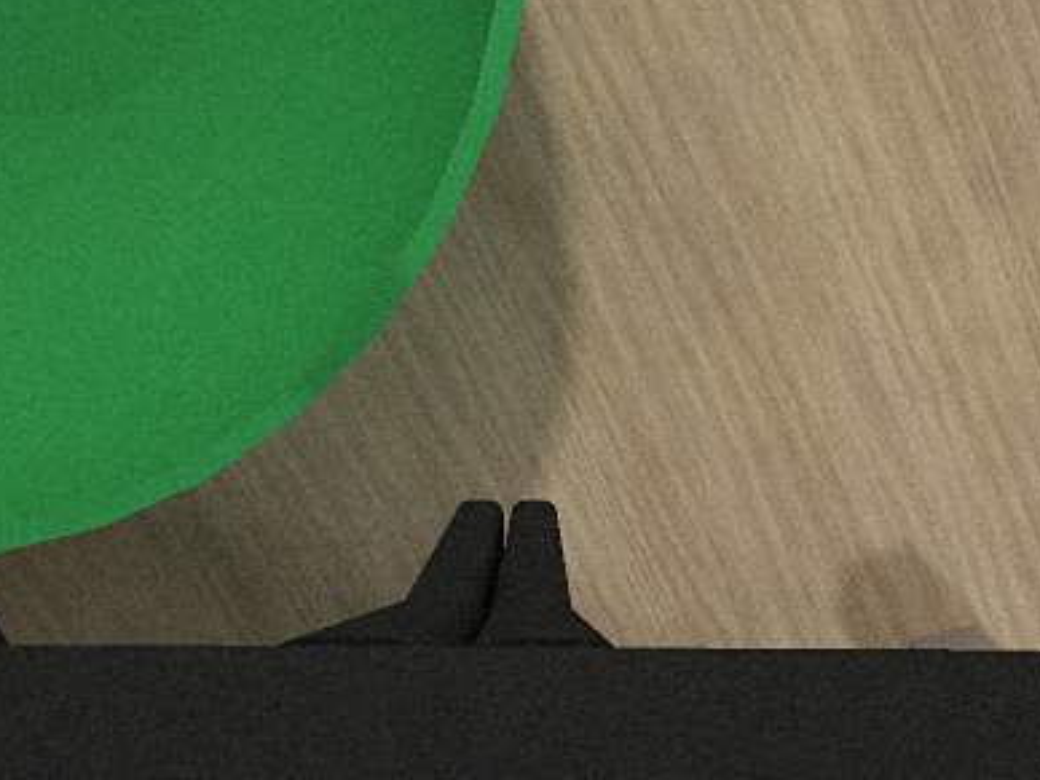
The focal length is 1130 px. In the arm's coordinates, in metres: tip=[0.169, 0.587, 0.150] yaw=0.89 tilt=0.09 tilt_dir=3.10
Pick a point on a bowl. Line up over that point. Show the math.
Bowl: pixel (105, 146)
Going straight down, the gripper lands at: (559, 382)
Offset right in the picture ~ -0.072 m
Offset up in the picture ~ 0.040 m
Picture right, in the arm's axes = (cos(yaw), sin(yaw)) = (cos(0.89), sin(0.89)) = (0.629, 0.777)
Picture up, in the arm's axes = (-sin(yaw), cos(yaw)) = (-0.777, 0.629)
Move = offset right * picture right + offset up * picture up = -0.072 * (0.629, 0.777) + 0.040 * (-0.777, 0.629) = (-0.076, -0.031) m
Target = tip + move = (0.169, 0.587) + (-0.076, -0.031) = (0.093, 0.556) m
Length of the move = sqrt((-0.076)**2 + (-0.031)**2) = 0.082 m
Lined up before the move (within 0.02 m)? 0.082 >= 0.02, so no
